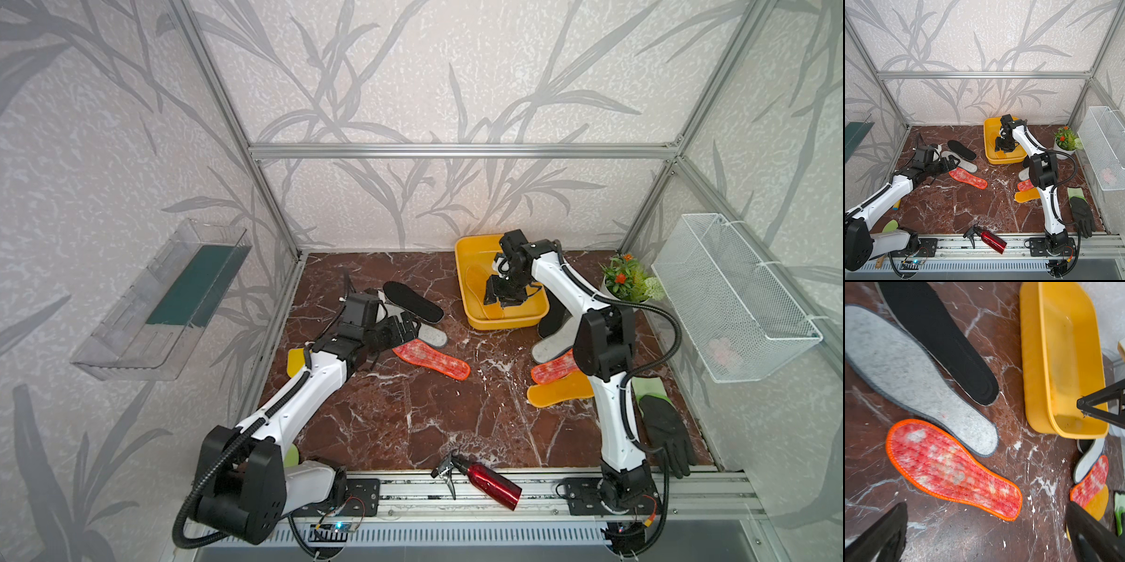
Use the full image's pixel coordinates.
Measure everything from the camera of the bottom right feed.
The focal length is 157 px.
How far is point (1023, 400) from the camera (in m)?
0.332
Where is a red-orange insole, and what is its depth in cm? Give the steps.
Position in the image: (953, 468)
Edges: (891, 428), (1011, 521)
Apparent span = sqrt((1011 - 891)^2 + (521 - 428)^2) = 152 px
True span ≈ 22.9 cm
Depth = focal length * true span / apparent span = 157 * 22.9 / 152 = 23.7 cm
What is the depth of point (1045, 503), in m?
0.330
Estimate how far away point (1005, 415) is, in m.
0.299
